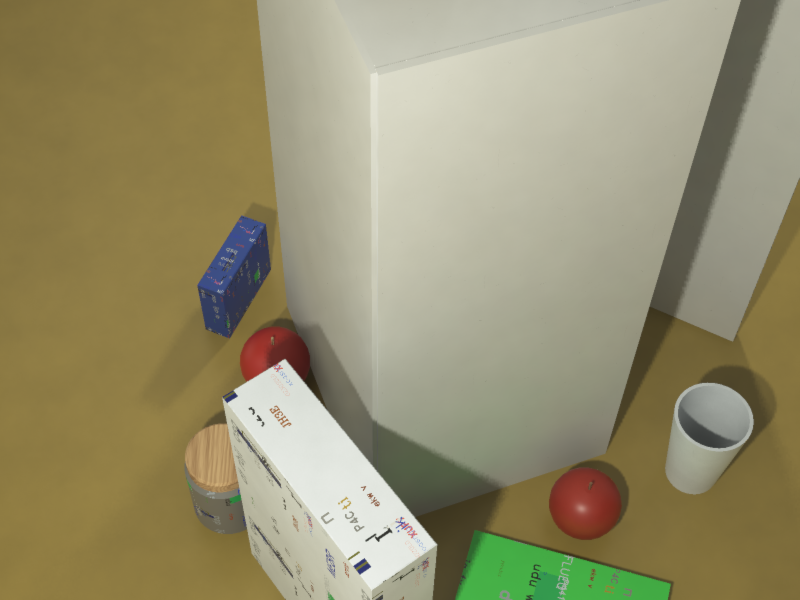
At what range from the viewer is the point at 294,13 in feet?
2.816

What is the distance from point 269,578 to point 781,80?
58.8cm

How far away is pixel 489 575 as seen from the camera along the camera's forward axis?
113.6cm

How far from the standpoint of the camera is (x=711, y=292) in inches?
49.14

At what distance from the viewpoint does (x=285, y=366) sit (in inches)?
37.48

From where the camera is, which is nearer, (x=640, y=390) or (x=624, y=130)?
(x=624, y=130)

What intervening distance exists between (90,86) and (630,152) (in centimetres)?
80.3

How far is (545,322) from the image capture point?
0.985m

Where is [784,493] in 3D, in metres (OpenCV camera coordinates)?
(0.346, 0.174, 1.200)

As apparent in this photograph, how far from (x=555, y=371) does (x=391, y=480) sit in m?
0.168

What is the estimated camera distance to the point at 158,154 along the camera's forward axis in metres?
1.416

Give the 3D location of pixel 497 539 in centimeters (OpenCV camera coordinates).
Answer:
(8.4, 20.7, 115.4)

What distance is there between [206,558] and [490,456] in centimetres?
26.2

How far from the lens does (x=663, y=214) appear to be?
92.3 cm

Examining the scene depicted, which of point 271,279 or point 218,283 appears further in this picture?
point 271,279

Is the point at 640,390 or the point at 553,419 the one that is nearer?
the point at 553,419

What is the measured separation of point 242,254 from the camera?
1.249 metres

